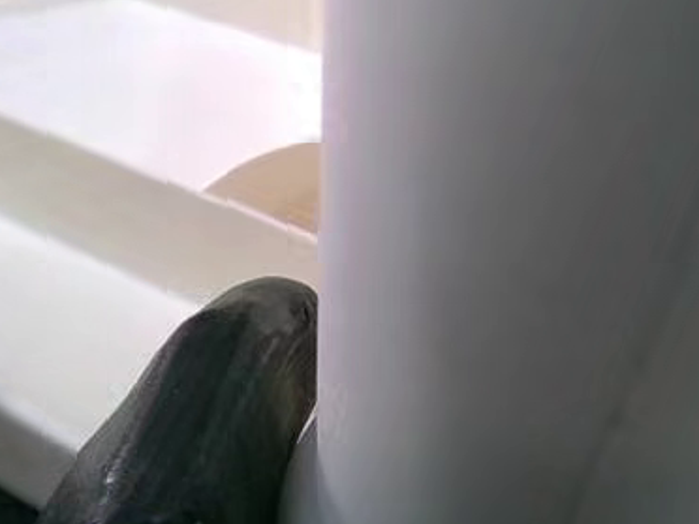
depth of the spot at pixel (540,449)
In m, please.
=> From the viewpoint of this photo, the spot at pixel (540,449) is 0.051 m away.
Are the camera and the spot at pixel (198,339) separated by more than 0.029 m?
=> Yes.
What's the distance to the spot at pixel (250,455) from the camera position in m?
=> From the viewpoint of this photo, the spot at pixel (250,455) is 0.065 m away.
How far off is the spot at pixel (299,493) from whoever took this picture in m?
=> The spot at pixel (299,493) sits 0.068 m from the camera.
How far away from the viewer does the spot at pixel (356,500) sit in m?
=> The distance between the lens and the spot at pixel (356,500) is 0.061 m.
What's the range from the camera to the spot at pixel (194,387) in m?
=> The distance between the camera and the spot at pixel (194,387) comes out to 0.066 m.
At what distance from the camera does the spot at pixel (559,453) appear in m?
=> The spot at pixel (559,453) is at a depth of 0.051 m.
